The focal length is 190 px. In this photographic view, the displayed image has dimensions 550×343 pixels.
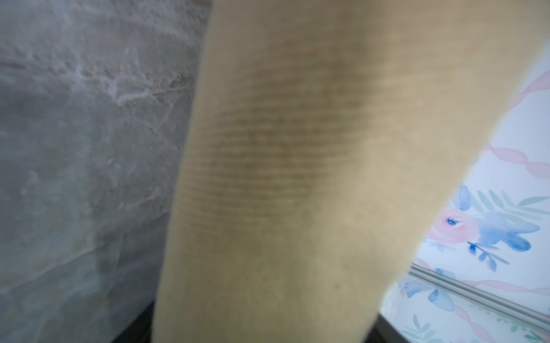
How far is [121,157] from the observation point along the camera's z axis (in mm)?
73

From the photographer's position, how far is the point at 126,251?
79mm

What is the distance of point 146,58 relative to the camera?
7.4cm

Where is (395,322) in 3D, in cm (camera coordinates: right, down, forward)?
(41.2, 44.7, 60.9)

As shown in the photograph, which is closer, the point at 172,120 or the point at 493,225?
the point at 172,120

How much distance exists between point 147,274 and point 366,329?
0.088 meters

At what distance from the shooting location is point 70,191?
0.065 meters

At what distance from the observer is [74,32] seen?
0.199 feet

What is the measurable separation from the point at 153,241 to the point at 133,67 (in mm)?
67

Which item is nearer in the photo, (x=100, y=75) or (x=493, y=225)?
(x=100, y=75)

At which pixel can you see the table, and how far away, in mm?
(74, 148), 64 mm

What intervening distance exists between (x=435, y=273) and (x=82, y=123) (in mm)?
829

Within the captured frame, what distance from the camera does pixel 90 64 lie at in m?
0.064

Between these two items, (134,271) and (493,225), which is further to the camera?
(493,225)

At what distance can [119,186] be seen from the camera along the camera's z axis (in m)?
0.074

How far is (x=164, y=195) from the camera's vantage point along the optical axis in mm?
86

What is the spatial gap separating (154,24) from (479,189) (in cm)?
65.7

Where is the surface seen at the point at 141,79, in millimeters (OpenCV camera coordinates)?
(-47, -33, 74)
